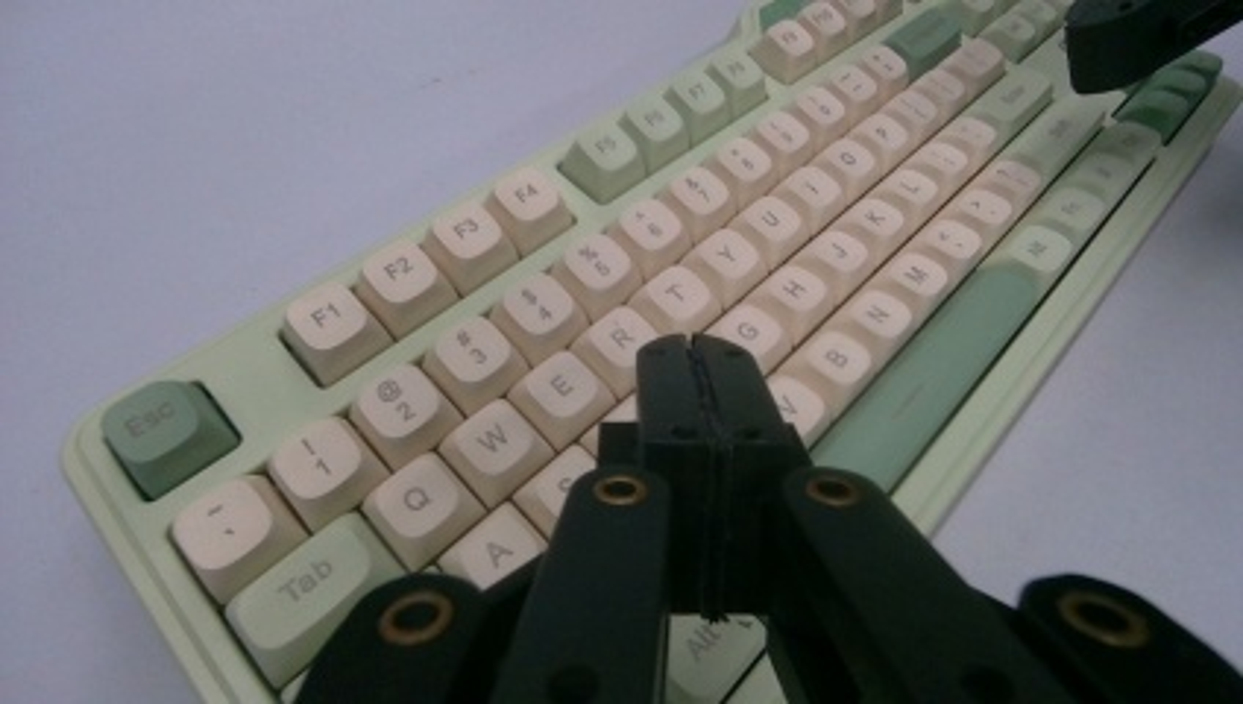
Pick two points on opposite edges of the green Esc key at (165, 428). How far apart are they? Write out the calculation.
Actual size ≈ 1.9 cm
Edges: (140, 390), (195, 473)
Size in the image = √((195 − 140)² + (473 − 390)²) = 100 px
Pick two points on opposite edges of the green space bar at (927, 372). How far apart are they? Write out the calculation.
Actual size ≈ 1.7 cm
Edges: (903, 351), (961, 401)
Size in the image = √((961 − 903)² + (401 − 351)²) = 77 px
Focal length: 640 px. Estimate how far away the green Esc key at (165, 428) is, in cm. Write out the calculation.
Distance = focal length × actual size ÷ size in the image = 640 × 1.9 ÷ 100 = 12.2 cm
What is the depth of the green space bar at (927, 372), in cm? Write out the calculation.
Distance = focal length × actual size ÷ size in the image = 640 × 1.7 ÷ 77 = 14.1 cm
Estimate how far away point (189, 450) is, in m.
0.124
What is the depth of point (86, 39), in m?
0.256
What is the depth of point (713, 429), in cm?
7.6
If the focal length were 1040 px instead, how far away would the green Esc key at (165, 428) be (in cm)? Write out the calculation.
Distance = focal length × actual size ÷ size in the image = 1040 × 1.9 ÷ 100 = 19.8 cm
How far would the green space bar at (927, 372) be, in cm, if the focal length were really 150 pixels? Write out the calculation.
Distance = focal length × actual size ÷ size in the image = 150 × 1.7 ÷ 77 = 3.3 cm
